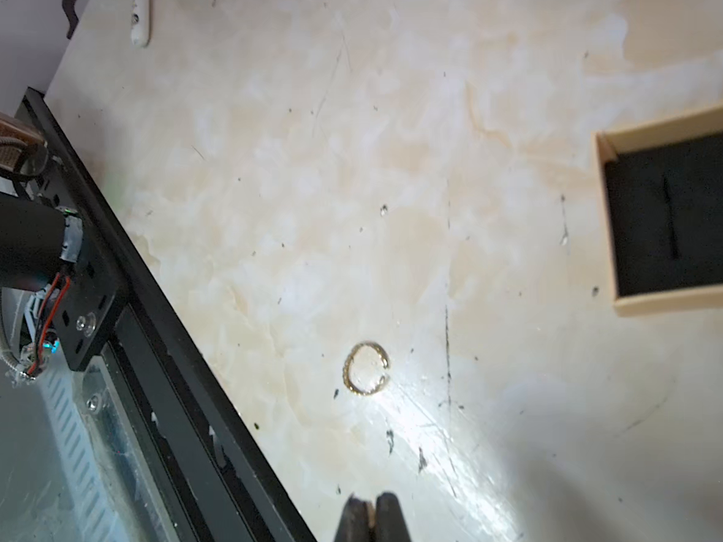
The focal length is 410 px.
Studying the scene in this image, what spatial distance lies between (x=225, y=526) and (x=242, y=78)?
241mm

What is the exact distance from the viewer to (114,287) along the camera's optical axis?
279 millimetres

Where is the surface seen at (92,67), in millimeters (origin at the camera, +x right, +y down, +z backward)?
(-265, -187, -422)

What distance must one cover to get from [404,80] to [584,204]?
0.330 feet

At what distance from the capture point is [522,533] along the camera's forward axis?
0.126 m

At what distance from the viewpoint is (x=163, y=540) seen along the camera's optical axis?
209 millimetres

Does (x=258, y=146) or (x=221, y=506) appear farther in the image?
(x=258, y=146)

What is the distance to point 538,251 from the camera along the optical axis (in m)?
0.142

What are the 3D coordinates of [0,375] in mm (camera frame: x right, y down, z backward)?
(-326, 89, -380)

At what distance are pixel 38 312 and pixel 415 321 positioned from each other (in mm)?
287

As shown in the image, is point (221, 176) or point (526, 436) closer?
point (526, 436)

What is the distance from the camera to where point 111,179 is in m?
0.345

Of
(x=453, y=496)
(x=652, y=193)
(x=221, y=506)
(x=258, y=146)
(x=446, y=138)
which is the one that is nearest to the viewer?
(x=652, y=193)

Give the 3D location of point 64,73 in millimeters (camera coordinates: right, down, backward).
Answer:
(-326, -202, -471)

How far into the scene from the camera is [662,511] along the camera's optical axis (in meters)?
0.108

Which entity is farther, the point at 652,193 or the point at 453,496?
the point at 453,496

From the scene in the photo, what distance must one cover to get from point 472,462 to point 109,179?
34.6 centimetres

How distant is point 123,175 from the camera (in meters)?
0.336

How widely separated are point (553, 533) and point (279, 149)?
206mm

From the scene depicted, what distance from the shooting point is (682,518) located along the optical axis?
4.15 inches

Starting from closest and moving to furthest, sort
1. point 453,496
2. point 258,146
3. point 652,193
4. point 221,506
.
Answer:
point 652,193, point 453,496, point 221,506, point 258,146

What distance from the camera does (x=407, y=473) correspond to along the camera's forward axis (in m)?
0.151

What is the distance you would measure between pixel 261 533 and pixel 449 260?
139 mm
